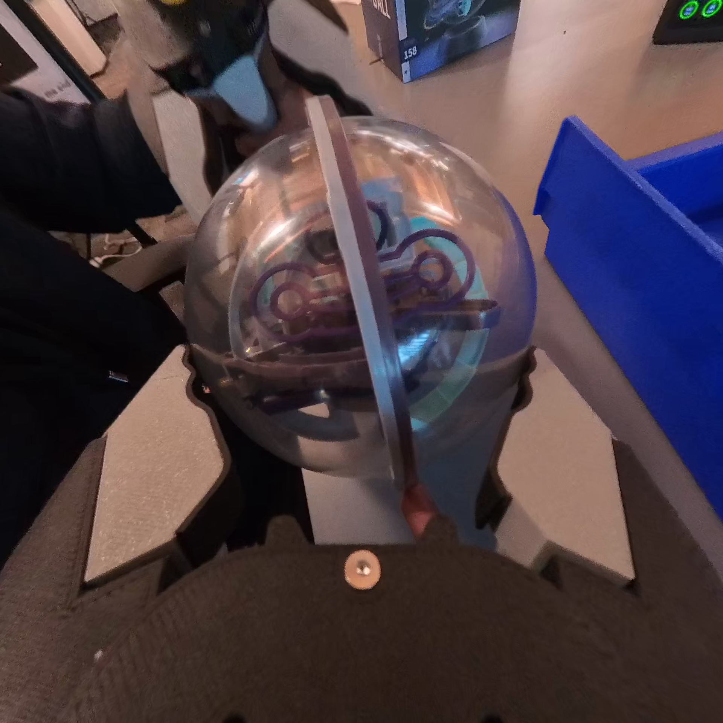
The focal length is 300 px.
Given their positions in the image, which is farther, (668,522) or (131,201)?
(131,201)

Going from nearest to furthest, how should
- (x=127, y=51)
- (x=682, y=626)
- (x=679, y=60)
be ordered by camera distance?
(x=682, y=626), (x=127, y=51), (x=679, y=60)

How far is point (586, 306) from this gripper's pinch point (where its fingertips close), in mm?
169

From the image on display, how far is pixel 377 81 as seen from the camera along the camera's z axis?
0.464 meters

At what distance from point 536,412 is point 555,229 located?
0.192 metres

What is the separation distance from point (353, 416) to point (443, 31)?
22.13 inches

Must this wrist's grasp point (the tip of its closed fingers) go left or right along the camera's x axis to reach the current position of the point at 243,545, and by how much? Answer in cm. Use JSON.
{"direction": "left", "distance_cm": 13.1}

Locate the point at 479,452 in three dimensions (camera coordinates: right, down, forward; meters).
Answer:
(0.075, 0.058, 0.193)

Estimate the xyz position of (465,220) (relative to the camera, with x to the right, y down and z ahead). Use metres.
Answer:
(0.034, -0.046, 0.100)

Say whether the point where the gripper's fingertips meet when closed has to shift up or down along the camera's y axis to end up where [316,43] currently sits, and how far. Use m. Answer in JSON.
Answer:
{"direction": "up", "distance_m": 0.145}

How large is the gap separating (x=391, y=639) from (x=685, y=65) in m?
0.552

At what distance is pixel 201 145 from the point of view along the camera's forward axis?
0.541ft

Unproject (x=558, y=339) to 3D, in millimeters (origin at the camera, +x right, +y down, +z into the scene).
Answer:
(140, -16, 216)

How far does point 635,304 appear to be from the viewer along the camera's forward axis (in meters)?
0.162

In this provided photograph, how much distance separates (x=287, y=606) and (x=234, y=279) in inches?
3.49

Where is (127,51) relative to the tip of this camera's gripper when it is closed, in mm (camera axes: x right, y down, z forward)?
(-127, -154, 12)

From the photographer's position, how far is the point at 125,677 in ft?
0.128

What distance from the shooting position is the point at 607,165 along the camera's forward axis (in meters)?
0.149

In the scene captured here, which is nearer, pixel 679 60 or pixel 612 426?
pixel 612 426

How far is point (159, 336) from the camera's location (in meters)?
0.339

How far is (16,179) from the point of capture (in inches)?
11.24

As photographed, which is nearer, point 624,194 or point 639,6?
point 624,194

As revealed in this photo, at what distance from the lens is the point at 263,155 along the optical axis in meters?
0.108

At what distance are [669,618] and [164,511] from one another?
91 mm

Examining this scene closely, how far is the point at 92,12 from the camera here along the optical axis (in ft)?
14.602

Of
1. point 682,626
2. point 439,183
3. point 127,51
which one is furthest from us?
point 127,51

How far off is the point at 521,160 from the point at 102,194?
446 mm
